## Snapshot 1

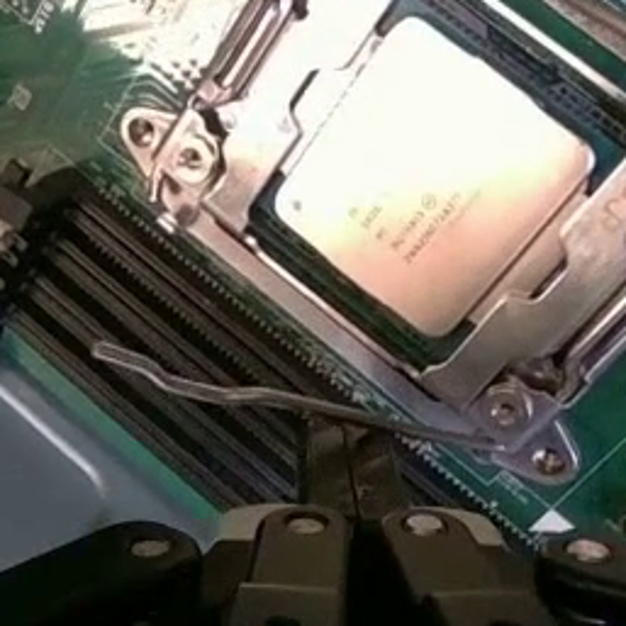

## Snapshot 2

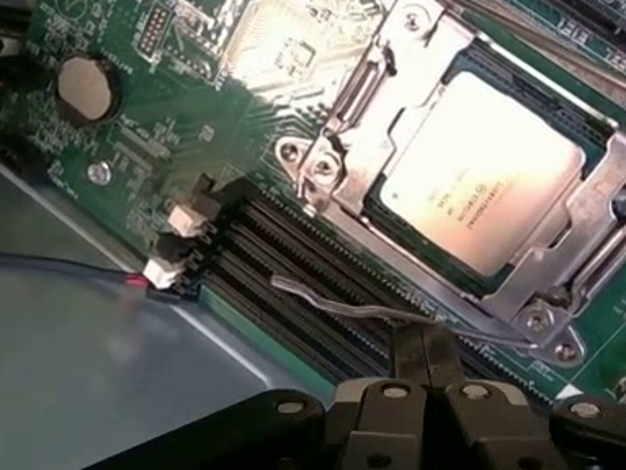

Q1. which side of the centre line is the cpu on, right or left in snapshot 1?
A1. right

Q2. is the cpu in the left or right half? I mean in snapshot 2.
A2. right

